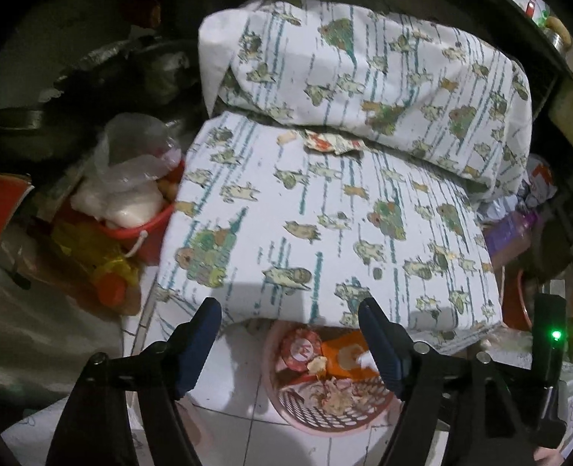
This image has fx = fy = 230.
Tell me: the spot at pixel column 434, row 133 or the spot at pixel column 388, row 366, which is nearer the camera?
spot at pixel column 388, row 366
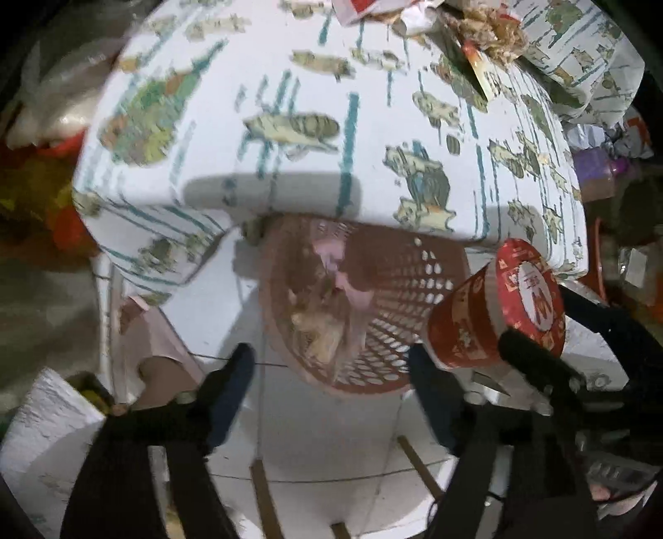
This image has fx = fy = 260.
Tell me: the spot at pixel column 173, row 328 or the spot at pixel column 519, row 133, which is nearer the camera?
spot at pixel column 519, row 133
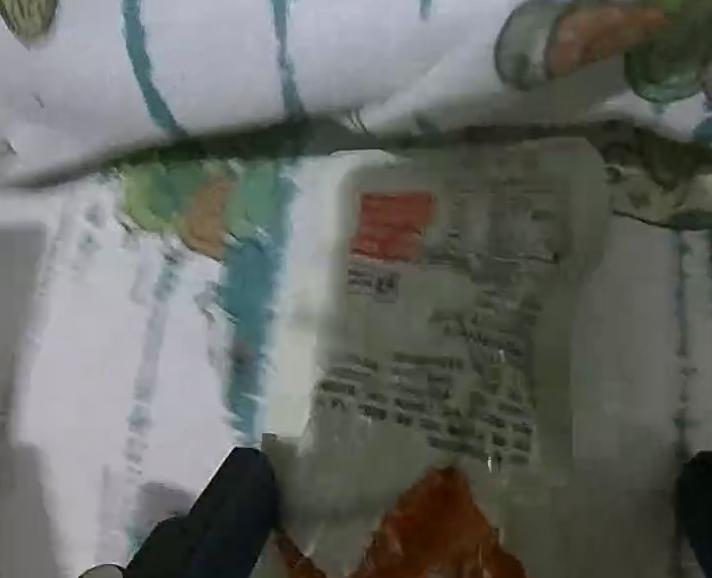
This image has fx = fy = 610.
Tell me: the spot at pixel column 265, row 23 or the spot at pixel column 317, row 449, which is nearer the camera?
spot at pixel column 265, row 23
